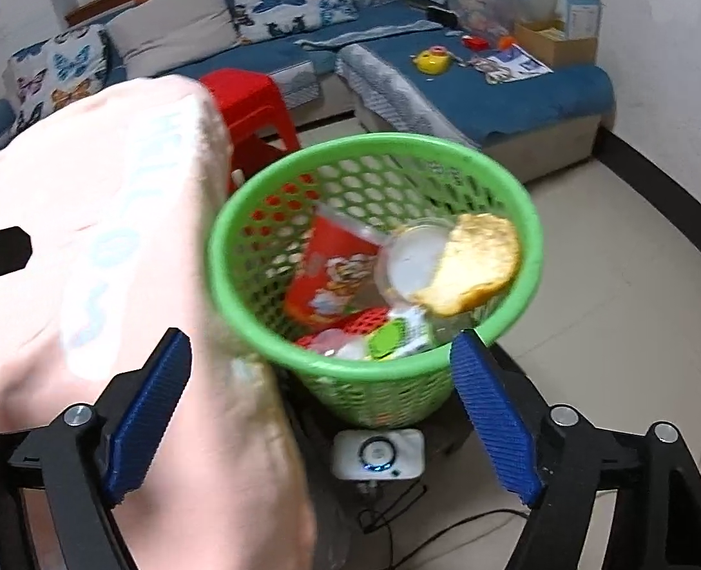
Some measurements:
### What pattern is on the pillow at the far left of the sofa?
Colourful butterflies on white

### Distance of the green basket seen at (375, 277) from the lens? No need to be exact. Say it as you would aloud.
three hundred eighty-nine millimetres

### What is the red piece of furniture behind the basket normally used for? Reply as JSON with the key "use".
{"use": "sitting on"}

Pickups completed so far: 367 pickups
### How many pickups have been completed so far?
So far, 367 pickups have been completed.

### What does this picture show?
A plastic basket holding discarded items sits between two gripper fingers in a living room, with a blue-covered sofa in the background.

